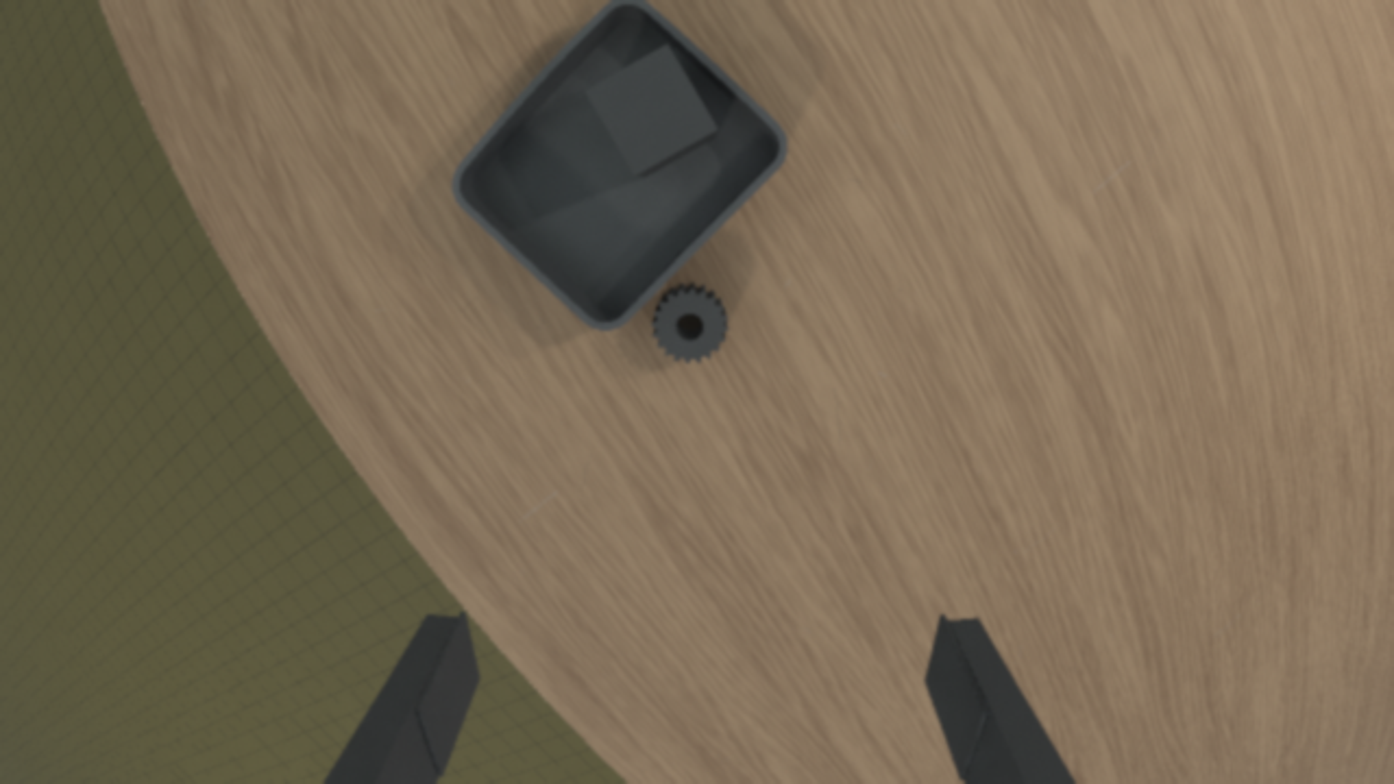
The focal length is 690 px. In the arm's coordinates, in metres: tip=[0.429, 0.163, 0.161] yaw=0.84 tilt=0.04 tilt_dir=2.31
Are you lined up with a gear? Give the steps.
Gear: at (689, 338)
Spot straight below the gripper: (702, 359)
Error right in the picture ≈ -0.005 m
Error up in the picture ≈ 0.013 m
Picture right, in the arm's axes = (cos(yaw), sin(yaw)) = (cos(0.84), sin(0.84)) = (0.667, 0.745)
Picture up, in the arm's axes = (-sin(yaw), cos(yaw)) = (-0.745, 0.667)
Move = error right * picture right + error up * picture up = -0.005 * (0.667, 0.745) + 0.013 * (-0.745, 0.667) = (-0.013, 0.005) m
Target = tip + move = (0.429, 0.163) + (-0.013, 0.005) = (0.416, 0.168) m
Length of the move = sqrt((-0.013)^2 + 0.005^2) = 0.014 m
Lined up (within 0.02 m)? 0.014 < 0.02, so yes
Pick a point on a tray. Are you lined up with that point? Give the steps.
Tray: at (589, 190)
Spot straight below the gripper: (702, 359)
Error right in the picture ≈ -0.045 m
Error up in the picture ≈ 0.071 m
Picture right, in the arm's axes = (cos(yaw), sin(yaw)) = (cos(0.84), sin(0.84)) = (0.667, 0.745)
Picture up, in the arm's axes = (-sin(yaw), cos(yaw)) = (-0.745, 0.667)
Move = error right * picture right + error up * picture up = -0.045 * (0.667, 0.745) + 0.071 * (-0.745, 0.667) = (-0.083, 0.014) m
Target = tip + move = (0.429, 0.163) + (-0.083, 0.014) = (0.346, 0.177) m
Length of the move = sqrt((-0.083)^2 + 0.014^2) = 0.084 m
Lined up (within 0.02 m)? 0.084 >= 0.02, so no
